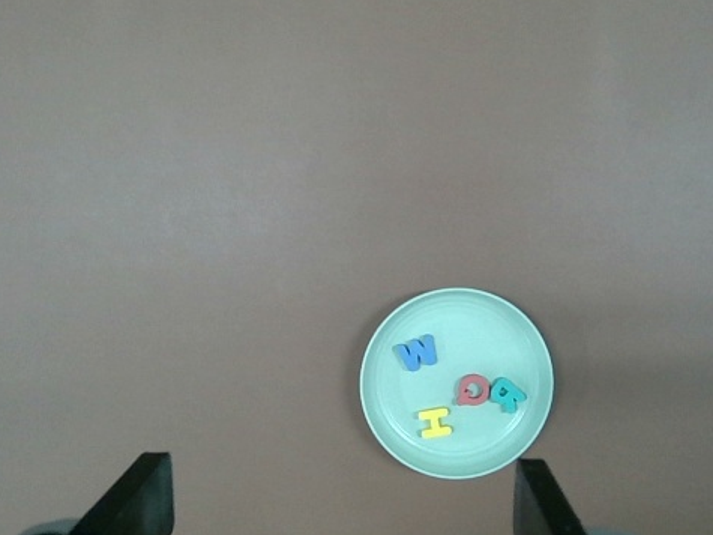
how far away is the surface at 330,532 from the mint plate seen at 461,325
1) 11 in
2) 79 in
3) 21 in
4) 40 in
1

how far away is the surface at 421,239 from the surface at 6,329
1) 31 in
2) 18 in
2

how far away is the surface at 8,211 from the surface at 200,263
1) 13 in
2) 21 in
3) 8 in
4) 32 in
3

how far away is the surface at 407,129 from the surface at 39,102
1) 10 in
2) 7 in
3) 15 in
3

